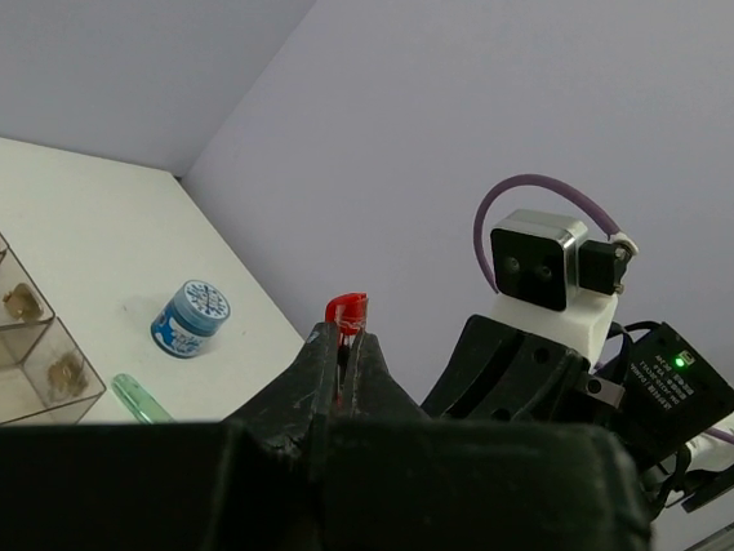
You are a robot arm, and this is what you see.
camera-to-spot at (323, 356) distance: 12cm
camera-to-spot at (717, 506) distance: 67cm
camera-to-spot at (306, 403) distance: 9cm
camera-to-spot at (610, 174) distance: 68cm
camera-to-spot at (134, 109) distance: 77cm
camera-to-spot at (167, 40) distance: 71cm
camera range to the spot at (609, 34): 68cm
